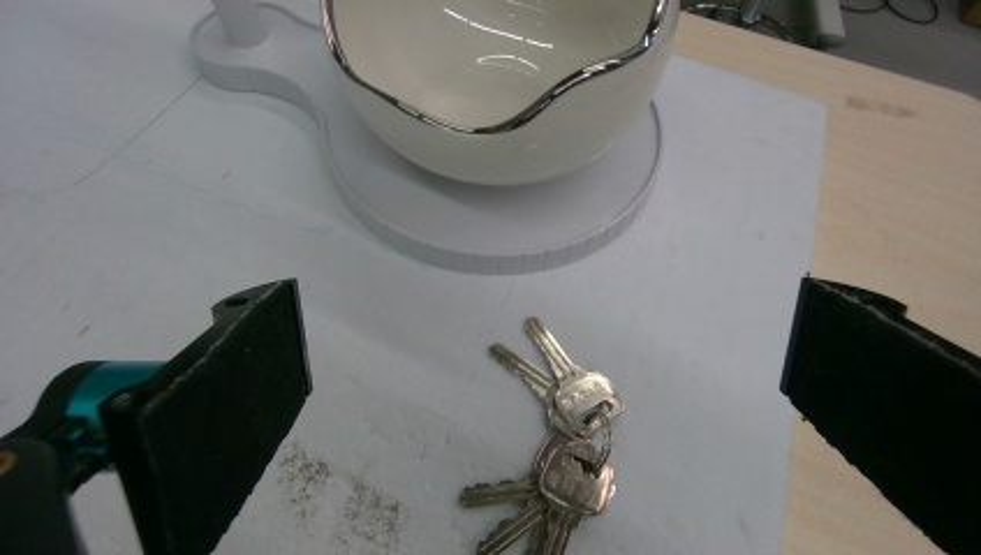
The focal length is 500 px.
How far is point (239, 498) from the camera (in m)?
0.071
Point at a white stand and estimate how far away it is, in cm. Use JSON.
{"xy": [482, 230], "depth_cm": 21.6}
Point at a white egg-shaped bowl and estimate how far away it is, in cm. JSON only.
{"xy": [498, 86], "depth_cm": 24.7}
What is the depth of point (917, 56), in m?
1.311
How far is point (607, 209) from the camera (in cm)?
22.6
